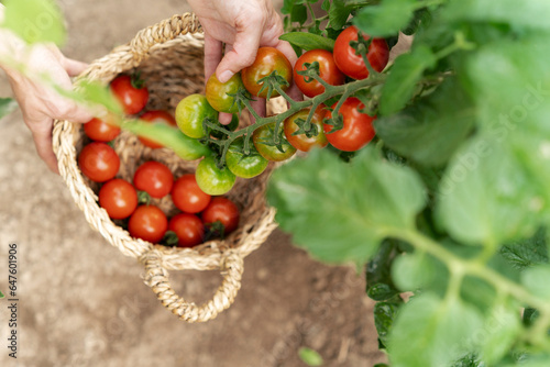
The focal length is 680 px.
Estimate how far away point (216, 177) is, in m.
0.59
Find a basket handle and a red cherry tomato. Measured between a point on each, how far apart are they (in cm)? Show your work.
Basket handle: at (190, 308), depth: about 62.4 cm
Red cherry tomato: at (356, 60), depth: about 46.4 cm
Gap in the image plane: about 23.7 cm
Depth gap = 62.4 - 46.4 = 16.0 cm
Total distance = sqrt(gap in the image plane^2 + depth gap^2) = sqrt(23.7^2 + 16.0^2) = 28.6 cm
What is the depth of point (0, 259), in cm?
79.3
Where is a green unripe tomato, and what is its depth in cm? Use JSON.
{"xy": [194, 114], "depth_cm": 58.0}
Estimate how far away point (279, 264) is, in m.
0.83
